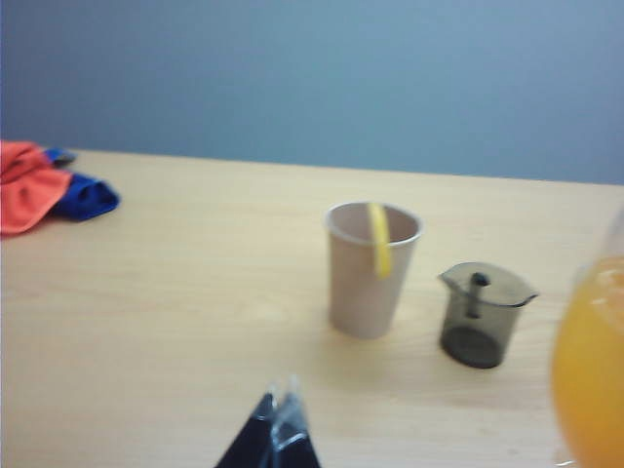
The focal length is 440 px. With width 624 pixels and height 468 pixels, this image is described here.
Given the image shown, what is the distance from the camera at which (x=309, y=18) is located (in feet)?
2.093

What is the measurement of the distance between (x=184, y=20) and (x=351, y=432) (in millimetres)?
606

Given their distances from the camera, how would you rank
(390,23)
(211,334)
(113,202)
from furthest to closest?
1. (390,23)
2. (113,202)
3. (211,334)

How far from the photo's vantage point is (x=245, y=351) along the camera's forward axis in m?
0.334

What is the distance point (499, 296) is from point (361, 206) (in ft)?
0.428

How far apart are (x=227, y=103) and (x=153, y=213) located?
9.83 inches

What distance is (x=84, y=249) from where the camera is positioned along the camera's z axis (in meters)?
0.448

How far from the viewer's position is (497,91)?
0.686 meters

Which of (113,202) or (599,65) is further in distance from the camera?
(599,65)

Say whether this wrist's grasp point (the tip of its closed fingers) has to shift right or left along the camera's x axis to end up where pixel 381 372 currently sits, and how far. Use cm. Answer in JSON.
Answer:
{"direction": "right", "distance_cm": 5.4}

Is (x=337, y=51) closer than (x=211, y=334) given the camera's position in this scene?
No

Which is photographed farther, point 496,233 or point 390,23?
point 390,23

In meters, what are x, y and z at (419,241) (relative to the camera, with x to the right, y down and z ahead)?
(0.116, 0.007, 0.515)

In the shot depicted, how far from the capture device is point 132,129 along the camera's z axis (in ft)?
2.356

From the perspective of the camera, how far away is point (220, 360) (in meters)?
0.325

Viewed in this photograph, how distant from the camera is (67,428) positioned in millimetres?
267

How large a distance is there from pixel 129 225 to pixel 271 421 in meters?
0.461

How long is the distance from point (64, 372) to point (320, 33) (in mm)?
547

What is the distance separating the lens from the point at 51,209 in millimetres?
501

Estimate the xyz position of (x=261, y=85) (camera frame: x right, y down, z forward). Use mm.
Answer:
(-90, -231, 683)

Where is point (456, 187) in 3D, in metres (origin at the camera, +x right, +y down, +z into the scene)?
(0.210, -0.073, 0.681)

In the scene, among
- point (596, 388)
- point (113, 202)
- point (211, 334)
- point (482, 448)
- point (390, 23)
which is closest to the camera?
point (596, 388)

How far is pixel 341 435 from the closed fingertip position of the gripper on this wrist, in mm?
202

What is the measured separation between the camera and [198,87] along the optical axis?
2.250ft

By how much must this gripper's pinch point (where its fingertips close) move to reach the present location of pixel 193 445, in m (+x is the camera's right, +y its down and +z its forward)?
(-0.066, 0.086, 0.168)

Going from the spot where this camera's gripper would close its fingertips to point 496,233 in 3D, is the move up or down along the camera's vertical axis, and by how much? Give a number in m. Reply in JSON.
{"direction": "up", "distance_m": 0.040}

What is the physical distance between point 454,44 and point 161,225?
0.488 meters
